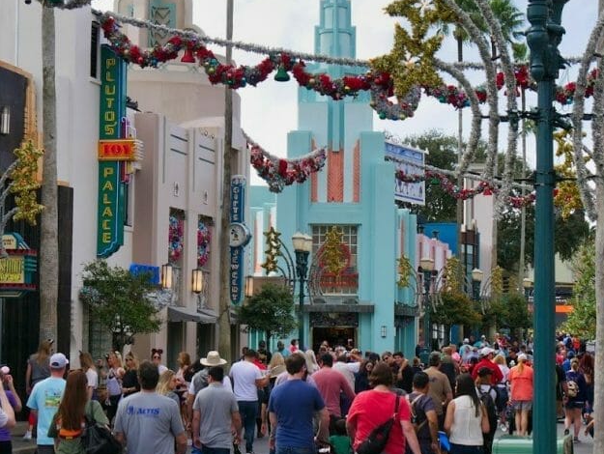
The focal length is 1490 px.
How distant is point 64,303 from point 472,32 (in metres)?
24.2

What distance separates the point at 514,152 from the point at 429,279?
42.3 metres

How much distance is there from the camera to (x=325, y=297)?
6183 centimetres

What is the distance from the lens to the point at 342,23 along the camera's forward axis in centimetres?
6883

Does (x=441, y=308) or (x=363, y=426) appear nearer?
(x=363, y=426)

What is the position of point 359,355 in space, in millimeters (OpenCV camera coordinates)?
(1139, 2581, 29893)

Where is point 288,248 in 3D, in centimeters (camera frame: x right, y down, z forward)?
(-56, 90, 6204)

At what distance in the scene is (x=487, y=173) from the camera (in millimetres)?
12849

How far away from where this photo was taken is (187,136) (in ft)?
144

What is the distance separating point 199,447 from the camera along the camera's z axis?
16.7 m

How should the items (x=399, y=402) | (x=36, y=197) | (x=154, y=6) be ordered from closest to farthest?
(x=399, y=402), (x=36, y=197), (x=154, y=6)

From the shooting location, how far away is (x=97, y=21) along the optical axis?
37326 millimetres

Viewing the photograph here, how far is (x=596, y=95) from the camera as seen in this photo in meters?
13.9

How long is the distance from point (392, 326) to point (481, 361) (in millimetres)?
38463

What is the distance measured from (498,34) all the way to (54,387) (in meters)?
5.76

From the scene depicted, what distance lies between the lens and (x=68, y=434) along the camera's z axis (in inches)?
462

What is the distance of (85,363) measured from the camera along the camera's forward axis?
1834cm

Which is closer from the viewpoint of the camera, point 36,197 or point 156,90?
point 36,197

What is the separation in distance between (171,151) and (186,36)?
55.6 feet

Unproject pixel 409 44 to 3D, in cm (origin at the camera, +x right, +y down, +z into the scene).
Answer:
(93, -159, 1312)

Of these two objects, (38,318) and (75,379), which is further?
(38,318)

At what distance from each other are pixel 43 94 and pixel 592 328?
1278cm

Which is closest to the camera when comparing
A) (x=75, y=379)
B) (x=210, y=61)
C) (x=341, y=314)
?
(x=75, y=379)
